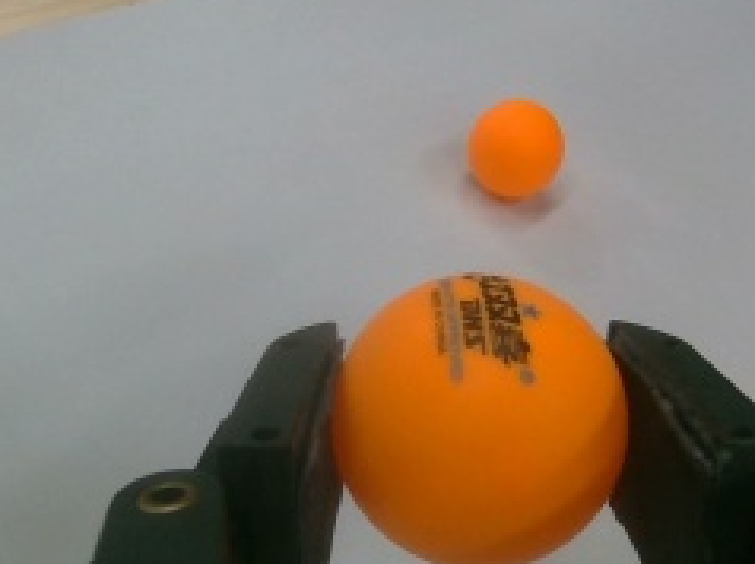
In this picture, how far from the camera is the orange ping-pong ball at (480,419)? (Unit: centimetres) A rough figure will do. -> 7 cm
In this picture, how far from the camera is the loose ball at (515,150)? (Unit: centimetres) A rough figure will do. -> 27 cm
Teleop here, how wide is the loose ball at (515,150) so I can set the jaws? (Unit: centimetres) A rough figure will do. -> 4 cm
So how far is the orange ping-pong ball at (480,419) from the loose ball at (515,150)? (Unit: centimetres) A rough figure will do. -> 22 cm
